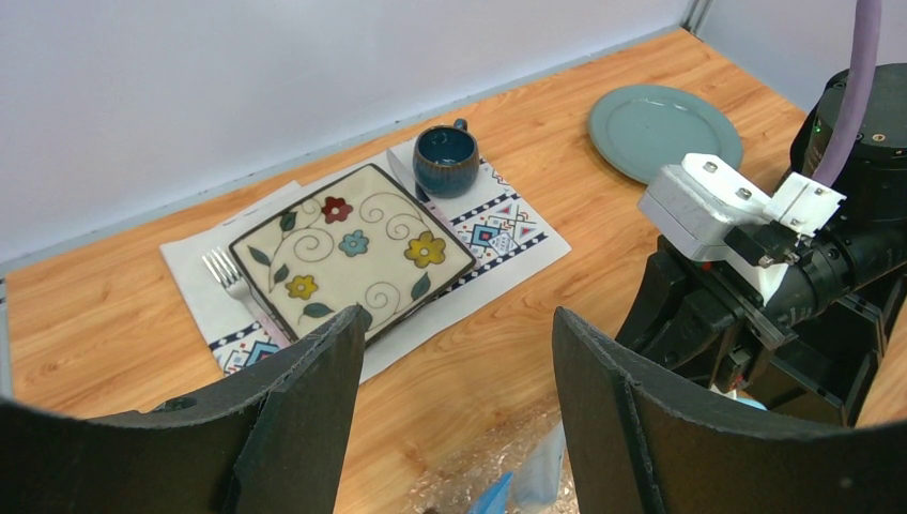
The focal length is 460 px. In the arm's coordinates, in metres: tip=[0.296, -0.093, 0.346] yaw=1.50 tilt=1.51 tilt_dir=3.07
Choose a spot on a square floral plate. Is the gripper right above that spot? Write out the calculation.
Square floral plate: at (354, 246)
Where the gripper would land: (462, 493)
Offset right in the image ≈ -0.130 m
Offset up in the image ≈ 0.263 m
Image right, in the arm's axes = (cos(yaw), sin(yaw)) = (cos(1.50), sin(1.50)) = (0.071, 0.997)
Image up, in the arm's axes = (-sin(yaw), cos(yaw)) = (-0.997, 0.071)
Move = offset right × image right + offset up × image up = -0.130 × (0.071, 0.997) + 0.263 × (-0.997, 0.071) = (-0.271, -0.111) m
Goal = tip + move = (0.296, -0.093) + (-0.271, -0.111) = (0.025, -0.204) m
Distance to move = √((-0.271)² + (-0.111)²) = 0.293 m
Lined up (within 0.02 m)? 0.293 ≥ 0.02, so no
